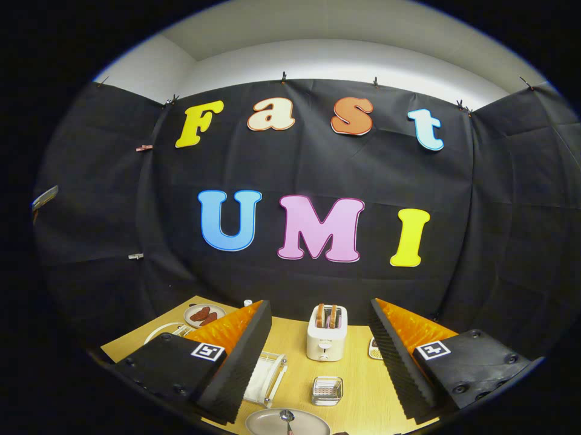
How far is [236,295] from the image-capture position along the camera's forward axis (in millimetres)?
886

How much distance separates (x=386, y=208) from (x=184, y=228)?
972mm

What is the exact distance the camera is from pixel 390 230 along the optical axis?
758mm

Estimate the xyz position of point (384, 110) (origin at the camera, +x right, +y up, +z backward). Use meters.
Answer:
(0.421, 0.609, -0.746)

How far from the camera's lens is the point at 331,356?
0.452 meters

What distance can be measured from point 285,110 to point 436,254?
1.060 m

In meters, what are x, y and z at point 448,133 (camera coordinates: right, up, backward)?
(0.777, 0.518, -0.682)

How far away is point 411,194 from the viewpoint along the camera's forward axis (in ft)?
2.422

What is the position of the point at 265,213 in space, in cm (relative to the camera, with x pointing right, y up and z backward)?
(-10.5, 2.0, -84.3)

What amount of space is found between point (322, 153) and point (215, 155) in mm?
512

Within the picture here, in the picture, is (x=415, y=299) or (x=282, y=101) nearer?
(x=415, y=299)

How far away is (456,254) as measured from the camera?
699 millimetres

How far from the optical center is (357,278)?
78.5 cm

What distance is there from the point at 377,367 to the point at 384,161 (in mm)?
924

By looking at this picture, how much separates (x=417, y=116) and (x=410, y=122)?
68 mm

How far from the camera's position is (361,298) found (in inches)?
30.89

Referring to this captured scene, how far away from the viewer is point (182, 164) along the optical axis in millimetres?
921

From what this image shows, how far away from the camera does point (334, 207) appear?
2.605 feet

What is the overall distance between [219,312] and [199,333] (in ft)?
2.722

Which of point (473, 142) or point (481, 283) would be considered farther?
point (473, 142)
